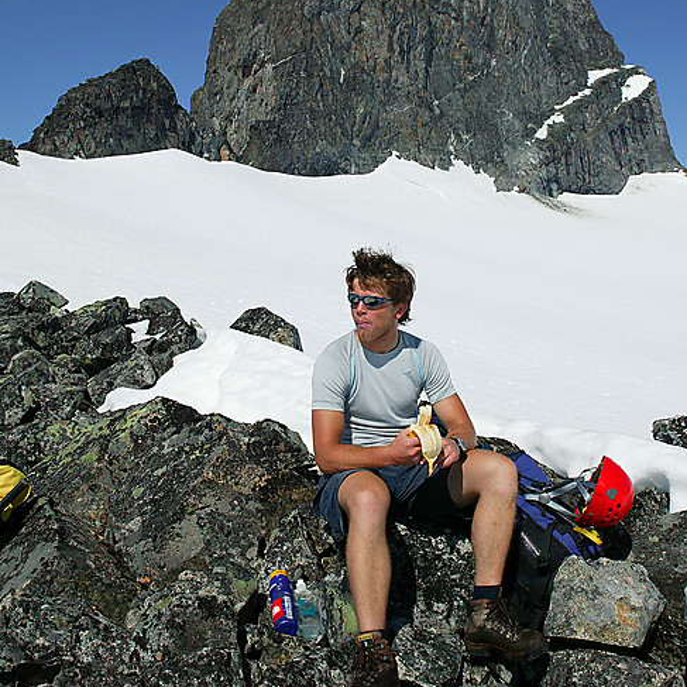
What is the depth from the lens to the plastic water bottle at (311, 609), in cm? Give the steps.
Opposite edges: (301, 578), (307, 640)
Actual size across the line of sight ≈ 31.9 cm
Apparent size = √((307 − 301)² + (640 − 578)²) = 62 px
Focal length ≈ 660 px
Distance from the camera = focal length × actual size / apparent size = 660 × 31.9 / 62 = 339.6 cm
